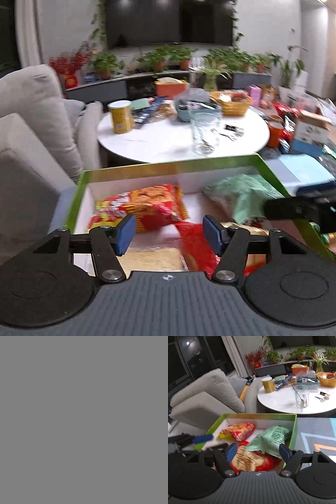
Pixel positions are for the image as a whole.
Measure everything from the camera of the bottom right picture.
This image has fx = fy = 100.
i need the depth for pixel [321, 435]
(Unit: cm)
Roughly 22.0 centimetres from the viewpoint.
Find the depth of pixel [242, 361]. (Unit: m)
Maybe 1.935 metres.
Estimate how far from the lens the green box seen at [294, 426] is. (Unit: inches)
Approximately 7.8 inches.
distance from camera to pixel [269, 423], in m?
Approximately 0.291 metres.
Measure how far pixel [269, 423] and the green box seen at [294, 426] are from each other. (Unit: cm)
It's about 10.0 centimetres.
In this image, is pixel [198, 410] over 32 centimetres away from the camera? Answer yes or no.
Yes.
